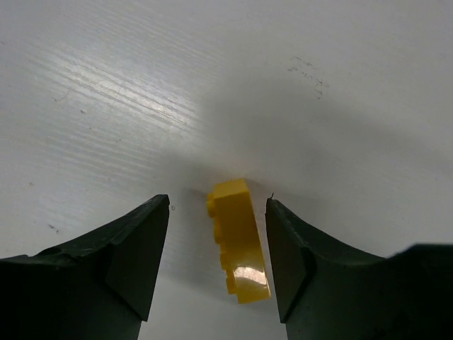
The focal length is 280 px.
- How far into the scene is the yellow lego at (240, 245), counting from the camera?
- 14.7 cm
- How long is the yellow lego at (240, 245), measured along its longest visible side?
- 6.8 cm
